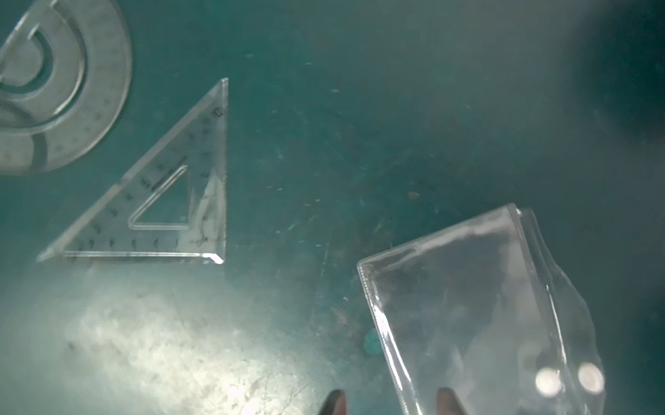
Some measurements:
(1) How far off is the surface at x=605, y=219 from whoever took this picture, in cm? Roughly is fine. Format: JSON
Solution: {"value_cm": 15}
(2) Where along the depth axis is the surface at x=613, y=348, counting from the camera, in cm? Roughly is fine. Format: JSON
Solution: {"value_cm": 15}
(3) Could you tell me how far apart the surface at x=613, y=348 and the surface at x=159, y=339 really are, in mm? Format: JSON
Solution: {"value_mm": 241}
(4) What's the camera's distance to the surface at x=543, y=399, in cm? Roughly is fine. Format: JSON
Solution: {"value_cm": 15}
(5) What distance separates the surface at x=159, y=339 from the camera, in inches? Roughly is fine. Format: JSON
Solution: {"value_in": 7}
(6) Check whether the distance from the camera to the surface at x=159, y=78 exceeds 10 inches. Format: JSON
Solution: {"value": false}
